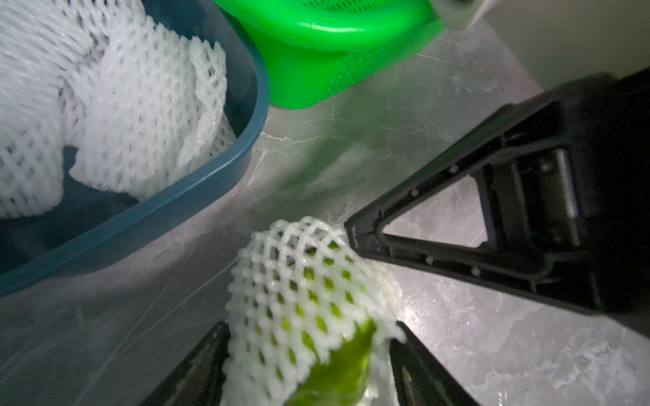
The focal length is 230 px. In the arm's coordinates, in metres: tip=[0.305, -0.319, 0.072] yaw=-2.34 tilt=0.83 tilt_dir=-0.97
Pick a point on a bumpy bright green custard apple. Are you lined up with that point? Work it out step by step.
Bumpy bright green custard apple: at (312, 306)
Going straight down, the gripper lands at: (314, 333)
Gap right in the picture: about -0.005 m
Gap up in the picture: about 0.011 m
Picture right, in the arm's axes = (cos(yaw), sin(yaw)) = (cos(-2.34), sin(-2.34)) = (-0.696, -0.718)
Picture up, in the arm's axes = (-sin(yaw), cos(yaw)) = (0.718, -0.696)
Move = gap right * picture right + gap up * picture up = -0.005 * (-0.696, -0.718) + 0.011 * (0.718, -0.696) = (0.011, -0.004) m
Goal = tip + move = (0.305, -0.319) + (0.011, -0.004) = (0.316, -0.323) m
Length of the move = sqrt(0.011^2 + (-0.004)^2) = 0.012 m
Lined up (within 0.02 m)? 0.012 < 0.02, so yes
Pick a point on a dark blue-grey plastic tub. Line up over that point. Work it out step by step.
Dark blue-grey plastic tub: at (93, 210)
Going straight down, the gripper lands at: (314, 333)
Gap right in the picture: about -0.125 m
Gap up in the picture: about 0.059 m
Picture right, in the arm's axes = (cos(yaw), sin(yaw)) = (cos(-2.34), sin(-2.34)) = (-0.696, -0.718)
Picture up, in the arm's axes = (-sin(yaw), cos(yaw)) = (0.718, -0.696)
Move = gap right * picture right + gap up * picture up = -0.125 * (-0.696, -0.718) + 0.059 * (0.718, -0.696) = (0.129, 0.049) m
Goal = tip + move = (0.305, -0.319) + (0.129, 0.049) = (0.434, -0.270) m
Length of the move = sqrt(0.129^2 + 0.049^2) = 0.138 m
Already lined up (within 0.02 m)? 0.138 >= 0.02, so no
